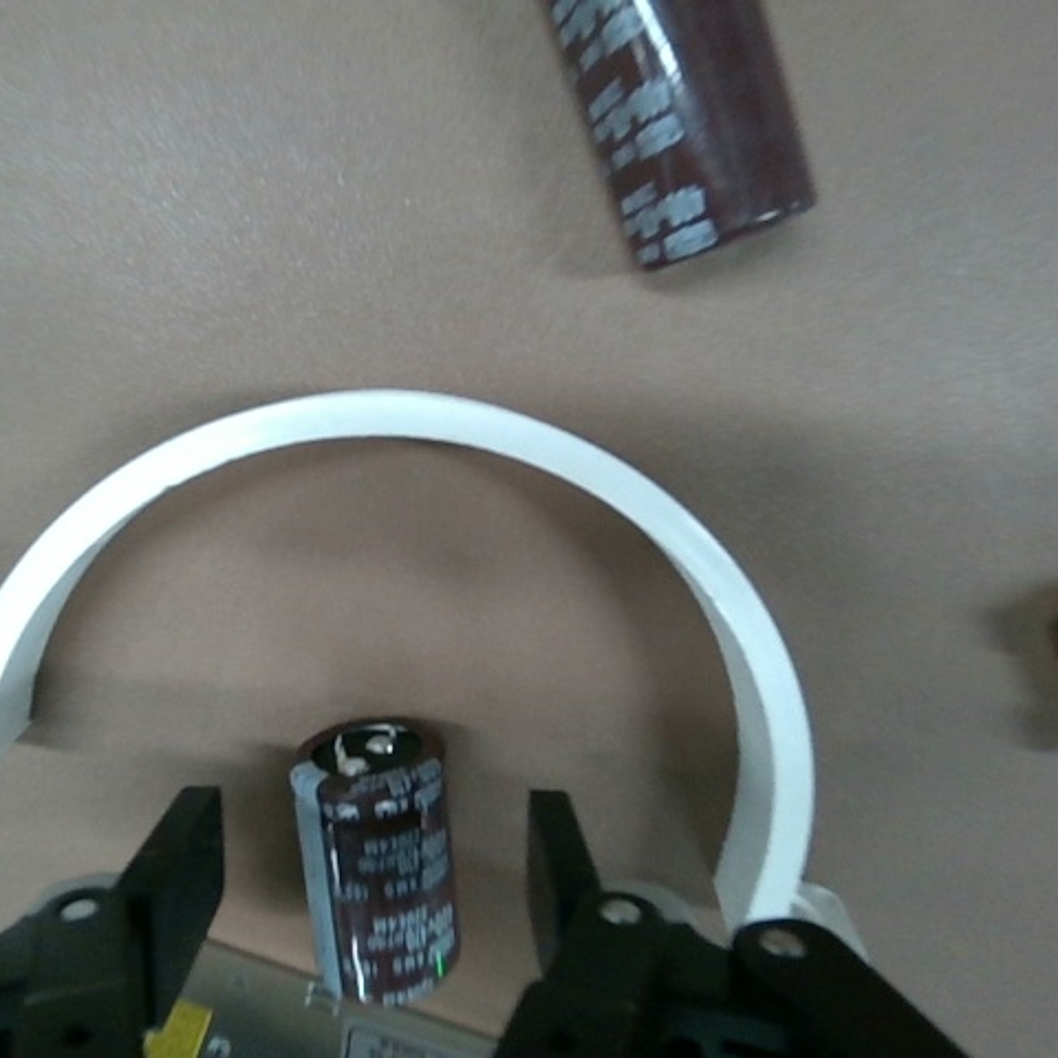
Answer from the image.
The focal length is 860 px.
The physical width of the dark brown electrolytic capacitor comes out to 1.1 inches.
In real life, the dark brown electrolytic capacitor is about 2.1 inches long.
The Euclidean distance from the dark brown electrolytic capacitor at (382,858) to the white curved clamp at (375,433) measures 3.0 inches.
